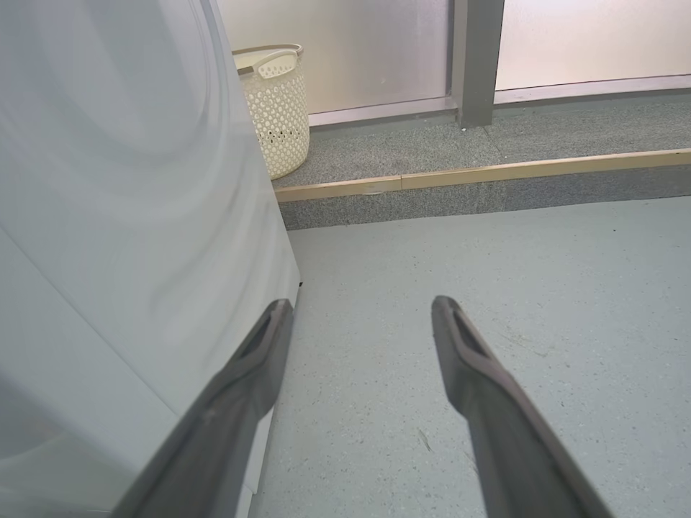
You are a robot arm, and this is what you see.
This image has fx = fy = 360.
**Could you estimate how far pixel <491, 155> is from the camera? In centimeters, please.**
The estimated depth of pixel <491, 155> from the camera is 84.2 centimeters.

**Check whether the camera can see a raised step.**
yes

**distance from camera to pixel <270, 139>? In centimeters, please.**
The z-distance from the camera to pixel <270, 139> is 79.1 centimeters.

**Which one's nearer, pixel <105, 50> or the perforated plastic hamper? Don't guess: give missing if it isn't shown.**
In this photo, of pixel <105, 50> and the perforated plastic hamper, the one closer to the camera is pixel <105, 50>.

